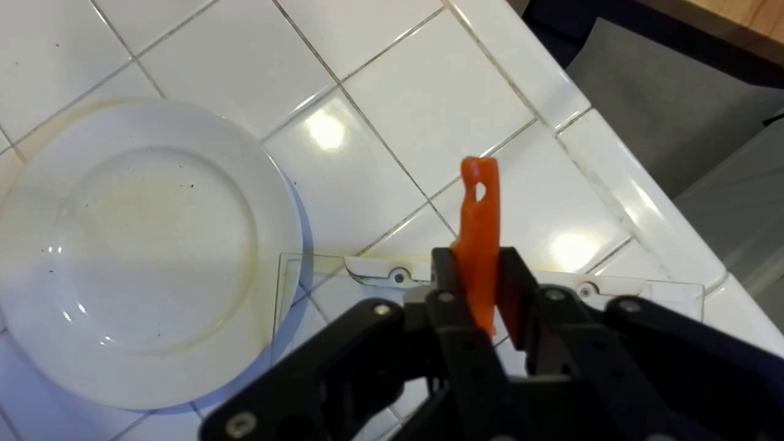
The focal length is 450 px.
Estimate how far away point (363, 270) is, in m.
0.289
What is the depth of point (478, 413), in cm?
7.6
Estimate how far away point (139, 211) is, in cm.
32.3
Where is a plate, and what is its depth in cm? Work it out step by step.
Position in the image: (150, 225)
Endpoints: (151, 101), (151, 408)
Size in the image = 408 − 101 = 307 px
Real size ≈ 21.1 cm
Distance = focal length × real size / size in the image = 450 × 21.1 / 307 = 30.9 cm
